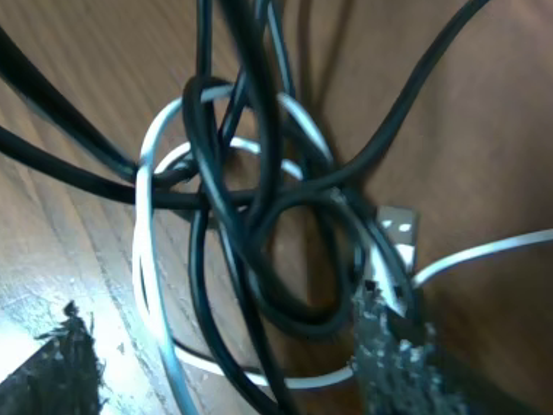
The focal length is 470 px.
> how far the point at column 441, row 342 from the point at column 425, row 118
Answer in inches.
~3.0 inches
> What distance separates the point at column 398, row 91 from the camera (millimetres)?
~178 millimetres
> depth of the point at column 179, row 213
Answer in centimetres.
~16.4 centimetres
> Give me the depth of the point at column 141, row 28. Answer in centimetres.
~18.4 centimetres
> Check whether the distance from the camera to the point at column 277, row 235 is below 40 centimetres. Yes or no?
yes
